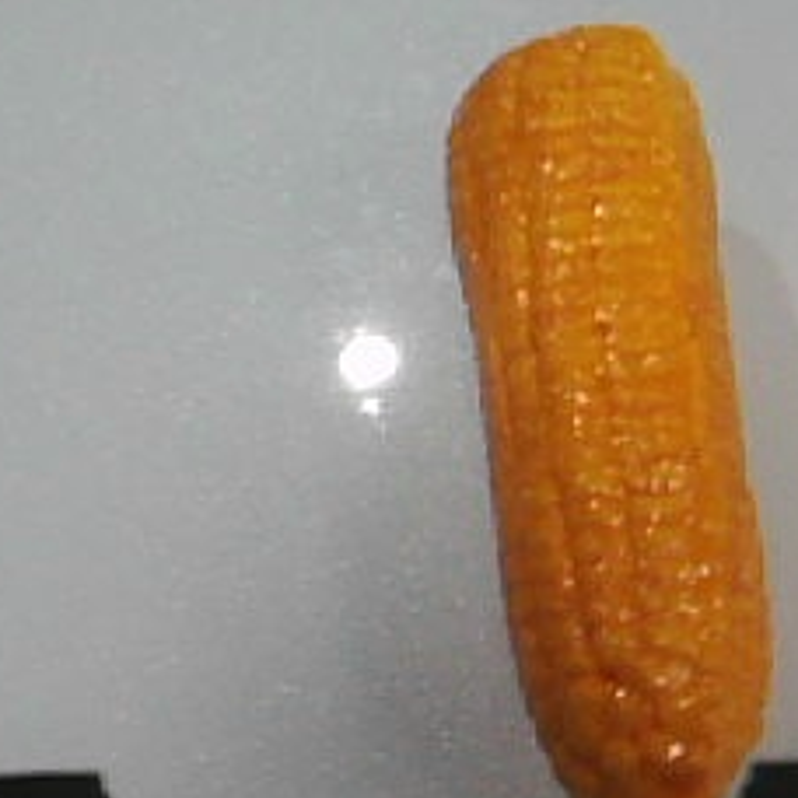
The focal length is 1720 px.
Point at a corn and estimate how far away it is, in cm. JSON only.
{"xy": [579, 141], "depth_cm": 27.3}
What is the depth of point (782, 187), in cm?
31.3
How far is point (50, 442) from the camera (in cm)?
32.9
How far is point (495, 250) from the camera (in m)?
0.274
